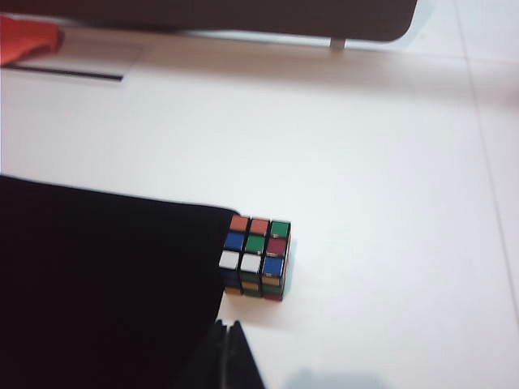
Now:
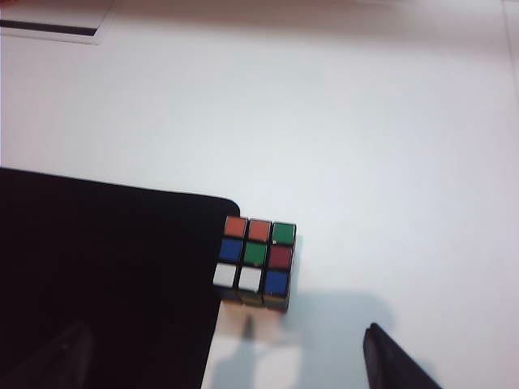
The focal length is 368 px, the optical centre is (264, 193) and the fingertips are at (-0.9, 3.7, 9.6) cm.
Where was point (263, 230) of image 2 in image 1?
[263, 226]
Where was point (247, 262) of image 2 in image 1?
[248, 250]
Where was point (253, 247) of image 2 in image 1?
[254, 239]
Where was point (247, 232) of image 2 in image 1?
[249, 228]
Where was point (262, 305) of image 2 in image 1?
[260, 295]
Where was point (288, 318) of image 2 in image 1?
[283, 306]
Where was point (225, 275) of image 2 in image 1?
[229, 259]
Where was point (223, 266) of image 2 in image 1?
[228, 252]
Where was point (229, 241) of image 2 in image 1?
[233, 234]
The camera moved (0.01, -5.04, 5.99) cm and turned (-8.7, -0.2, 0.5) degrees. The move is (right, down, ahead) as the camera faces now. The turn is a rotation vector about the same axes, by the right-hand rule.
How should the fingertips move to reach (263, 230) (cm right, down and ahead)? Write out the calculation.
Same point in image 1: (263, 226)
Lens distortion: small
Corrected for the turn = (263, 226) rotated by (8.7, 0.2, -0.5) degrees = (264, 170)
Disparity in y = 170 - 230 = -60 px
Pixels from centre = 170 - 193 = -23 px
Depth = (focal length * move down - pixels from centre * move ahead) / disparity = (368 * (-5.04) - (-23) * 5.99) / (-60) = (-1854.72 - (-137.77)) / (-60) = -1716.95 / (-60) = 28.6 cm
Right of the camera = (x - centre x) * depth / focal length = (263 - 264) * 28.6 / 368 = -0.1 cm
Down from the camera = (y - centre y) * depth / focal length = (230 - 193) * 28.6 / 368 = 2.9 cm
From the fingertips = (right, down, depth) - fingertips = (-0.1, 2.9, 28.6) - (-0.9, 3.7, 9.6) = (0.8, -0.8, 19.0) cm
If I closed now, would that point be between the fingertips? no
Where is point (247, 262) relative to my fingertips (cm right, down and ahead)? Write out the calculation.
Same point in image 1: (248, 250)
Lens distortion: small
Corrected for the turn = (248, 250) rotated by (8.7, 0.2, -0.5) degrees = (250, 194)
Disparity in y = 194 - 262 = -68 px
Pixels from centre = 194 - 193 = 1 px
Depth = (focal length * move down - pixels from centre * move ahead) / disparity = (368 * (-5.04) - 1 * 5.99) / (-68) = (-1854.72 - 5.99) / (-68) = -1860.71 / (-68) = 27.4 cm
Right of the camera = (x - centre x) * depth / focal length = (247 - 264) * 27.4 / 368 = -1.3 cm
Down from the camera = (y - centre y) * depth / focal length = (262 - 193) * 27.4 / 368 = 5.1 cm
From the fingertips = (right, down, depth) - fingertips = (-1.3, 5.1, 27.4) - (-0.9, 3.7, 9.6) = (-0.4, 1.4, 17.8) cm
If I closed now, would that point be between the fingertips? no
